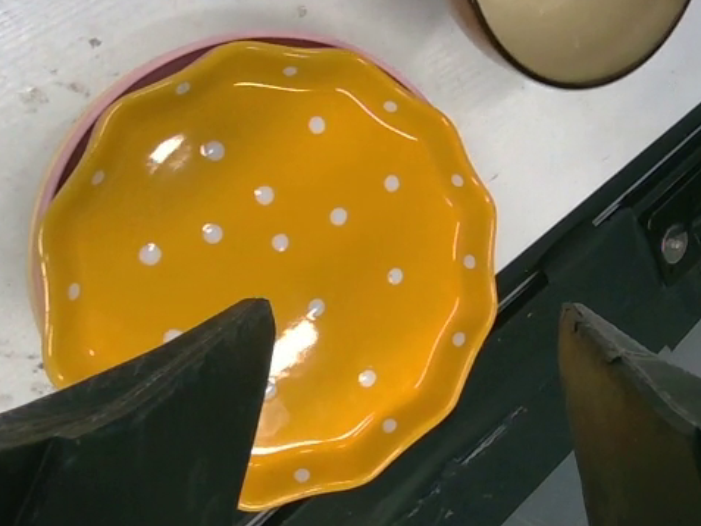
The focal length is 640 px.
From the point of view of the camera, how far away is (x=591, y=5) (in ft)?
0.93

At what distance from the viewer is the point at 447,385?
30.9 centimetres

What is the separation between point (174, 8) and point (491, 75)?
6.99 inches

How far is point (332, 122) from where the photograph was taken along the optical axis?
0.28 metres

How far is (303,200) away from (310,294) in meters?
0.04

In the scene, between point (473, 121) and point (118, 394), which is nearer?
point (118, 394)

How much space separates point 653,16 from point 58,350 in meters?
0.28

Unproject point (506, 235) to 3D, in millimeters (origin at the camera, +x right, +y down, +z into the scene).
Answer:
(100, -17, 396)

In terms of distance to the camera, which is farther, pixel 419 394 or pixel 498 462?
pixel 498 462

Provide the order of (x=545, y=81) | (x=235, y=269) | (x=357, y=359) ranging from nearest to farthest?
(x=545, y=81)
(x=235, y=269)
(x=357, y=359)

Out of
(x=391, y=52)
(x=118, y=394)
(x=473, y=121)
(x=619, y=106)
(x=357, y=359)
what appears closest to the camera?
(x=118, y=394)

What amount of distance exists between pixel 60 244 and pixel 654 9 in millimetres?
266

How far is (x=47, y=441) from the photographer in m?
0.07

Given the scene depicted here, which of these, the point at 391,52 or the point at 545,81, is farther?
the point at 391,52

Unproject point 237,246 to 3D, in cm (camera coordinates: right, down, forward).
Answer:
(-4.6, -0.7, 27.6)

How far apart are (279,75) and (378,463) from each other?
0.18m

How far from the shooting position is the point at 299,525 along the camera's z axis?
37.8 centimetres

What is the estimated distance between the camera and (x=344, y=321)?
11.73 inches

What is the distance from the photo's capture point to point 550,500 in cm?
46.8

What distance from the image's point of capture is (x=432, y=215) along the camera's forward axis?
11.99 inches

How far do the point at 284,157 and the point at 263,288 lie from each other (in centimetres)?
5.7

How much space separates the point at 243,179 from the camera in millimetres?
273

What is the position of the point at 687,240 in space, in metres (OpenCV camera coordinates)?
(0.264, -0.018, 0.468)
